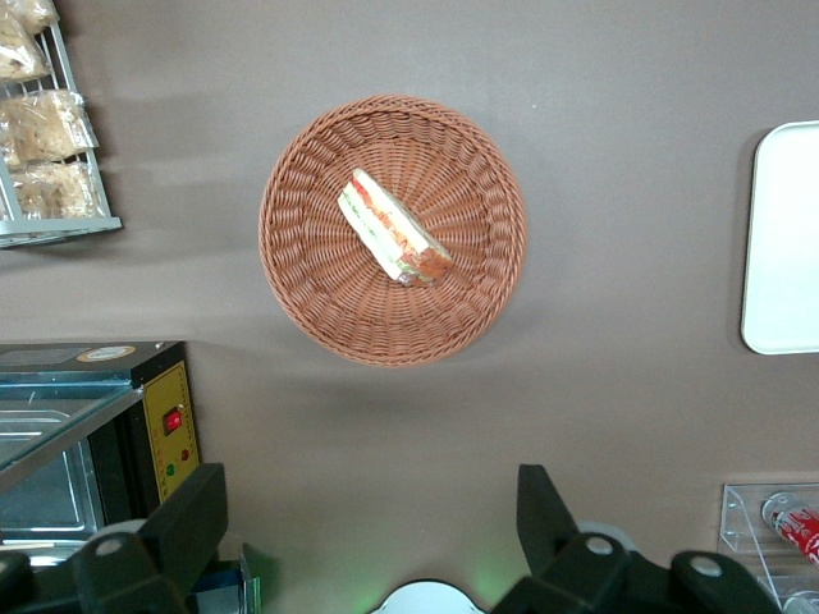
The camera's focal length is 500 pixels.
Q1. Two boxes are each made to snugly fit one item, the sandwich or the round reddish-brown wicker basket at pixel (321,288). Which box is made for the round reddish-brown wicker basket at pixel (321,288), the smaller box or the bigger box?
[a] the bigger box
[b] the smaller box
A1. [a] the bigger box

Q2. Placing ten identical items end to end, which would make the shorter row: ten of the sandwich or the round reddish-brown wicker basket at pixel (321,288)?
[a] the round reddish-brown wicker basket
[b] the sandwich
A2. [b] the sandwich

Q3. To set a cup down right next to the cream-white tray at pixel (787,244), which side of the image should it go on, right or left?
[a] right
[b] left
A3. [a] right

